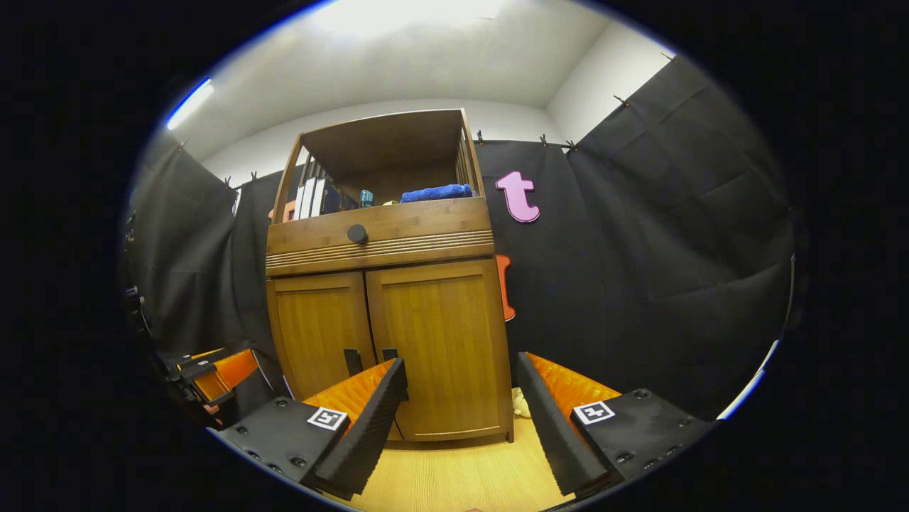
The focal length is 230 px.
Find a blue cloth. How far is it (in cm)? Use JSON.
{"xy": [452, 190], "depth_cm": 51.1}
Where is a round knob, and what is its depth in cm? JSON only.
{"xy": [358, 235], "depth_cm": 42.2}
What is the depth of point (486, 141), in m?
1.015
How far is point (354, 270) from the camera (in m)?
0.451
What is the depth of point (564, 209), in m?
0.954
